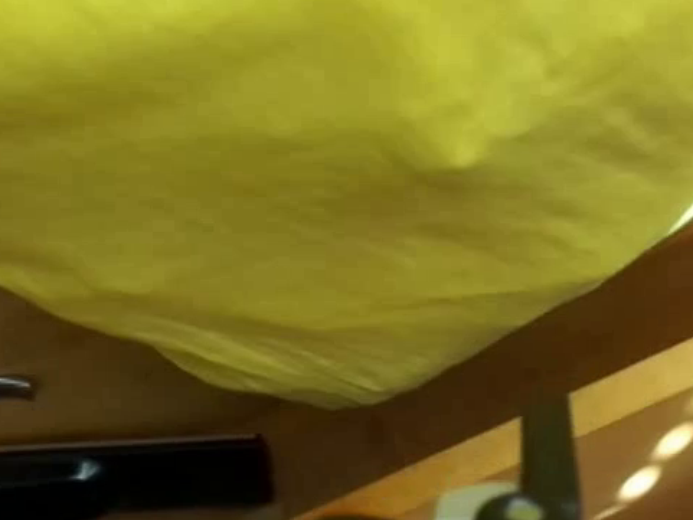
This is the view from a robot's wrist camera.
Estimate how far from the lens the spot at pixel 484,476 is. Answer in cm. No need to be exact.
36 cm
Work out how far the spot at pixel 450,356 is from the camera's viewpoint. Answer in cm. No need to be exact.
40 cm
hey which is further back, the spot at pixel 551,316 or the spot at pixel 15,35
The spot at pixel 551,316
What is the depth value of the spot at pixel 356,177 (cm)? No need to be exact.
30 cm
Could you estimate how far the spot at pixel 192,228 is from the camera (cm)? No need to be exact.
32 cm
